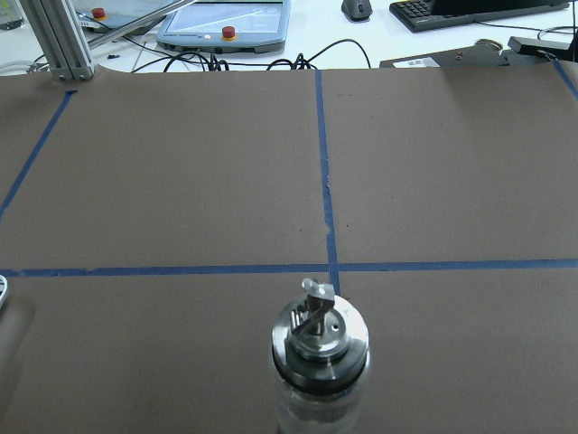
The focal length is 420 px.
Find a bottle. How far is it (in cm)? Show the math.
Location: (321, 362)
Edges: (273, 356), (369, 356)
Span in pixels = 369 − 273 = 96 px
Real span ≈ 5.1 cm
Depth = focal length × real span / span in pixels = 420 × 5.1 / 96 = 22.3 cm
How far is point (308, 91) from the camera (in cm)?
66.6
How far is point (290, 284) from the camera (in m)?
0.434
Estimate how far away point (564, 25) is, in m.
1.016
